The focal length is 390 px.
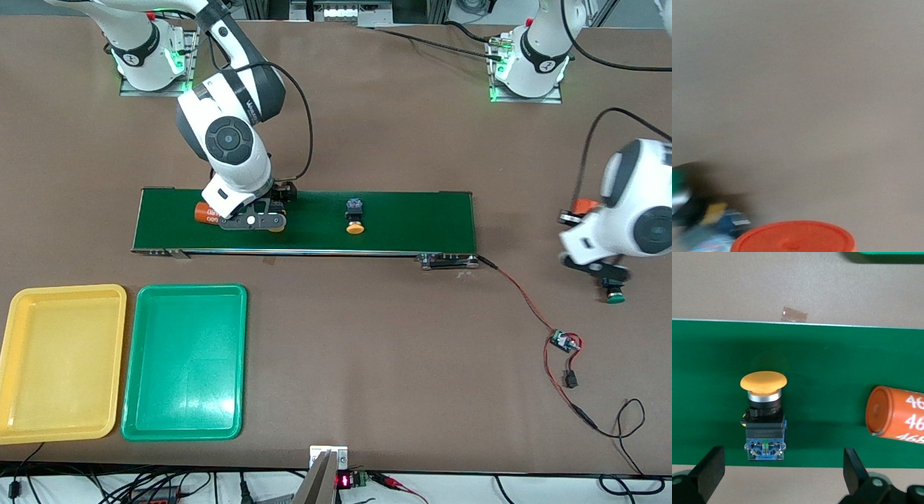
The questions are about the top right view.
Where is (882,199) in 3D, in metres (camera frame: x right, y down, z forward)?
(0.063, 0.055, 0.280)

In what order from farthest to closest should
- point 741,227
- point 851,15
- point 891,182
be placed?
point 741,227 > point 891,182 > point 851,15

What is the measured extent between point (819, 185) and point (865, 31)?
4.56 inches

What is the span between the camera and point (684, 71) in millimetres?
253

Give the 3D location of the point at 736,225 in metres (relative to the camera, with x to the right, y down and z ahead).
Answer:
(-0.048, 0.078, 0.299)

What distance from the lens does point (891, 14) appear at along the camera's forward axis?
220mm

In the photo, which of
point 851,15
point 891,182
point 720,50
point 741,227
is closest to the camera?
point 851,15

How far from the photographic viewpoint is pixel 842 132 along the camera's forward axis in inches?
10.16

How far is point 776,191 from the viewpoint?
0.288 meters

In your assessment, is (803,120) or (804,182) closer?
(803,120)

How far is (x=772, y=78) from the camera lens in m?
0.247

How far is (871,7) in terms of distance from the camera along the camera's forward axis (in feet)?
0.720

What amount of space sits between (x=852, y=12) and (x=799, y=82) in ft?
0.174

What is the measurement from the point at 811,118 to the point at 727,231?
10.8 cm

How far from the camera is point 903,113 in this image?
0.246 m

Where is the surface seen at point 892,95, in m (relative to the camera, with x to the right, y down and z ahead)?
(0.060, -0.019, 0.242)

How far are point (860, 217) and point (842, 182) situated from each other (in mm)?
36

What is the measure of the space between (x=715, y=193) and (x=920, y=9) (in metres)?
0.195

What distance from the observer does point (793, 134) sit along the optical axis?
0.264 metres

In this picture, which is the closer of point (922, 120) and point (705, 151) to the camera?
point (922, 120)

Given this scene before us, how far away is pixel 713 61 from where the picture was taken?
24.7 centimetres

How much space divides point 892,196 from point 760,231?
0.498ft

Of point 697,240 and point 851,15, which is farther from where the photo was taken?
point 697,240
